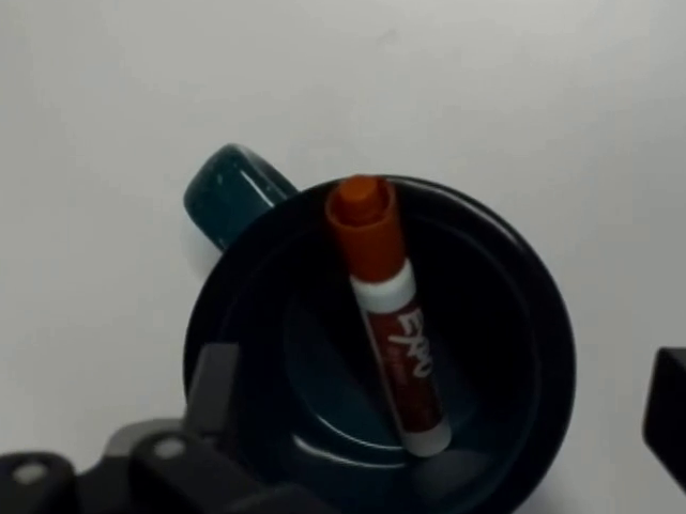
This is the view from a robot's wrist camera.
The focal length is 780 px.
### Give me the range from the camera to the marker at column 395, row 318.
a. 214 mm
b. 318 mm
a

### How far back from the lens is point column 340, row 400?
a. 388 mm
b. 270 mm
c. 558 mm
b

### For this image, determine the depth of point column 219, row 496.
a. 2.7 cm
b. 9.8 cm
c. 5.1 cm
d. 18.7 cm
b

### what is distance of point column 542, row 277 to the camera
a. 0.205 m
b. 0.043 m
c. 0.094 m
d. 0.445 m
a

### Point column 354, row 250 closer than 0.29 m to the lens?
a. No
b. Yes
b

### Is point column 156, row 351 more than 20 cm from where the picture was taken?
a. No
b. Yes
b

